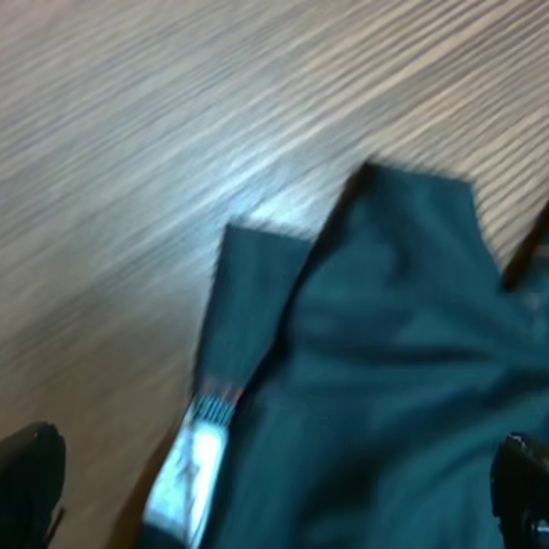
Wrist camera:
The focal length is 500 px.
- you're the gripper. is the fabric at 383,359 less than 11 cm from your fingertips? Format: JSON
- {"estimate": true}
